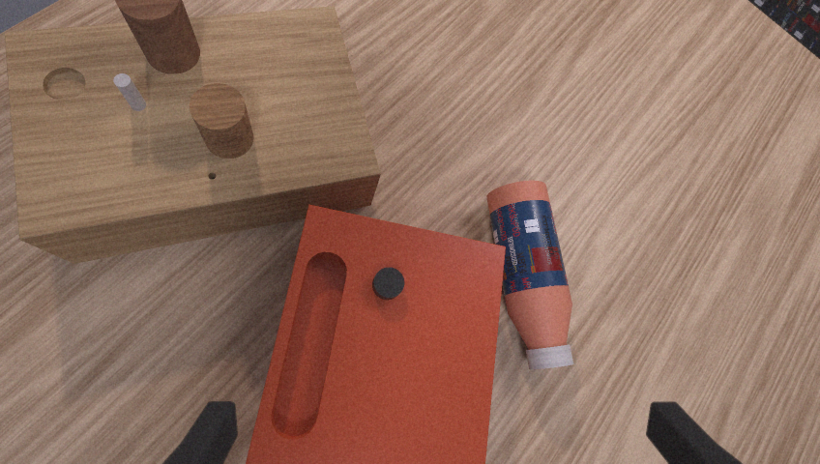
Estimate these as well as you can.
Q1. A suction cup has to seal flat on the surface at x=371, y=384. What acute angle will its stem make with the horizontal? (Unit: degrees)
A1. 90

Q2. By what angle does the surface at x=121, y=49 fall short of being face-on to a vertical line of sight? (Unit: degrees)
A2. 0

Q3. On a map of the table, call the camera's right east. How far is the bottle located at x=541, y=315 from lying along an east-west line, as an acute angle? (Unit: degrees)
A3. 83

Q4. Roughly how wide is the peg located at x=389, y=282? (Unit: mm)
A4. 18

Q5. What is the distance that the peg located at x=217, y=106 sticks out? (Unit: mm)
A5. 35

